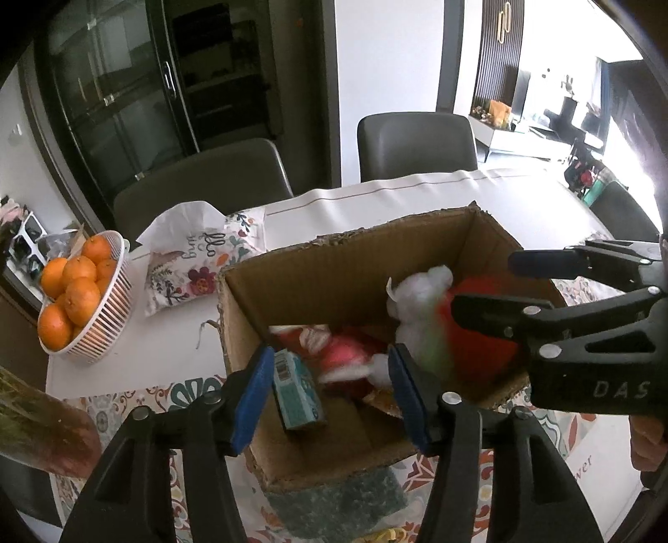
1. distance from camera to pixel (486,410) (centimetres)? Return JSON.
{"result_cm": 7.0}
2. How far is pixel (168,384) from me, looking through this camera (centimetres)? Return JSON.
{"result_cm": 26.0}
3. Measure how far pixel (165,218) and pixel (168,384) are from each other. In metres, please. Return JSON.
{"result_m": 0.210}
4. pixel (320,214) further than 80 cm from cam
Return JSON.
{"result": false}
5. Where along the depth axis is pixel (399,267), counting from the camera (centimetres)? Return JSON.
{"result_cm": 22.8}
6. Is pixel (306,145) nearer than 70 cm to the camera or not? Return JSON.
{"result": false}
